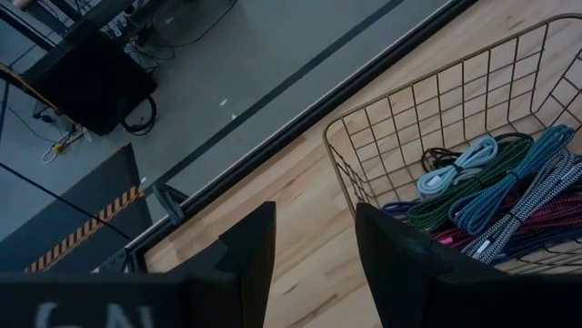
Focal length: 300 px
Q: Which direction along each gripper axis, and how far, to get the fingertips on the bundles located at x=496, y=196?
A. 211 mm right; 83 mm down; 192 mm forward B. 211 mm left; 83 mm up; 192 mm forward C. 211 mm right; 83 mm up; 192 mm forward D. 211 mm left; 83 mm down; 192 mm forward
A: A
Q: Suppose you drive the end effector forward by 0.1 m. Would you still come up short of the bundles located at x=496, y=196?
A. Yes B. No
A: A
